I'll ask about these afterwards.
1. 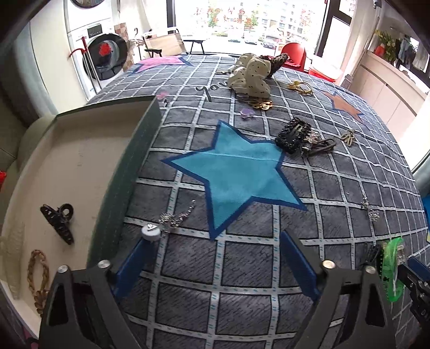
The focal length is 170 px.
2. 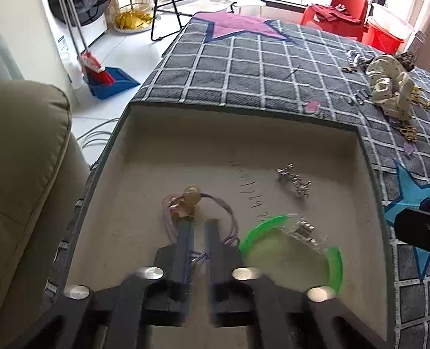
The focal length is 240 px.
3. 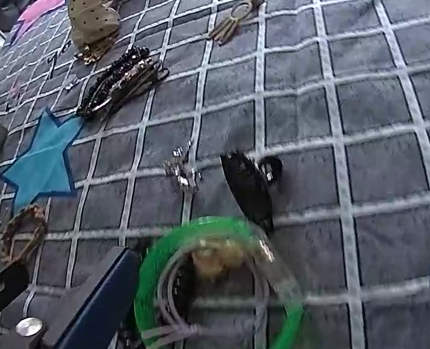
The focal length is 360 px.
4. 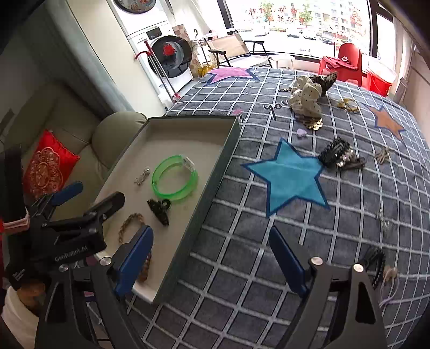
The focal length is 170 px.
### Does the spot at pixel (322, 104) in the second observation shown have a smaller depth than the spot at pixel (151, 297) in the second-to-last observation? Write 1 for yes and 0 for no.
0

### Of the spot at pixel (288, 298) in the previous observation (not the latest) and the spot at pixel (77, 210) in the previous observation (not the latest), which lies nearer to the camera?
the spot at pixel (288, 298) in the previous observation (not the latest)

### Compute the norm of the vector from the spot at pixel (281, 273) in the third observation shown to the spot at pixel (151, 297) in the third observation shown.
61 millimeters

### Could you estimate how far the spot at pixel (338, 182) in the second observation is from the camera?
194 millimeters

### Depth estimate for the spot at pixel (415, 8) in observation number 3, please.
194 millimeters

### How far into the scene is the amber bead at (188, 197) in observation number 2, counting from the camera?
170 millimeters

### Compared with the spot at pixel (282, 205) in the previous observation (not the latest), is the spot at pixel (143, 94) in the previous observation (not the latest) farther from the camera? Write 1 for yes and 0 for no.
1

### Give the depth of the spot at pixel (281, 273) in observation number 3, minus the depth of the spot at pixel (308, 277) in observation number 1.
86 millimeters

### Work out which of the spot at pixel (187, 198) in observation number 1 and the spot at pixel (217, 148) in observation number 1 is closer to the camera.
the spot at pixel (187, 198) in observation number 1

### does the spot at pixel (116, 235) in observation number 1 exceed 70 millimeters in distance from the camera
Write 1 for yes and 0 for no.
1

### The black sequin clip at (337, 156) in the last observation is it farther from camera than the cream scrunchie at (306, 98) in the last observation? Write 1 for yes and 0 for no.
0

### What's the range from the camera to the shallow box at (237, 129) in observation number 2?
202 millimeters

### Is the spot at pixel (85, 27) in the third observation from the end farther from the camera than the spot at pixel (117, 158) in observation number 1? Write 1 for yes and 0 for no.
1

